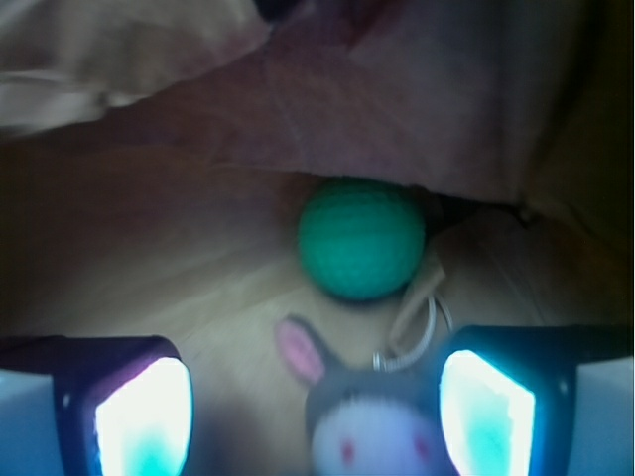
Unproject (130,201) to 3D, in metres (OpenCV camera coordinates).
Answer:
(-0.058, -0.014, 0.109)

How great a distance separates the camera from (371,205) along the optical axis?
0.103 meters

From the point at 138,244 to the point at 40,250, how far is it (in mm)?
31

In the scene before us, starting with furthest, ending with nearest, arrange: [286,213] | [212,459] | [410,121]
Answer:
[286,213]
[212,459]
[410,121]

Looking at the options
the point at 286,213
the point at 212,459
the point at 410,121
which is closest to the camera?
the point at 410,121

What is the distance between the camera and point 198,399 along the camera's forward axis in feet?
0.350

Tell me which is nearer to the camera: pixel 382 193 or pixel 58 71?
pixel 58 71

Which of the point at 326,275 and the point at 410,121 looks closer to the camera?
the point at 410,121

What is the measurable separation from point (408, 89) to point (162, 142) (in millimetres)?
66

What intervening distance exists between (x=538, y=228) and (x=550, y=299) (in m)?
0.026

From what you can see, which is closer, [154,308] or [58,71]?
[58,71]

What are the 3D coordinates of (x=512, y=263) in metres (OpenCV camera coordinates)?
(0.079, 0.008, 0.119)

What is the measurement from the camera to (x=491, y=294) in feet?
0.384

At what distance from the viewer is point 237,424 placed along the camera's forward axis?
10.2cm

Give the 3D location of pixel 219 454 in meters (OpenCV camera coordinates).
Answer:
(-0.025, 0.066, 0.098)

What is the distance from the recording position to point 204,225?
124 millimetres

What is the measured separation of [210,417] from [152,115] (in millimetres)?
91

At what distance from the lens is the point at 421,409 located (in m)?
0.077

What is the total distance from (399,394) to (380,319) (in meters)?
0.036

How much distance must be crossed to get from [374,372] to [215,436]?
54 millimetres

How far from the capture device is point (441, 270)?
0.122 metres

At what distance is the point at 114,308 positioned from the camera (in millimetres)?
119

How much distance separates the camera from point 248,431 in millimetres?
101
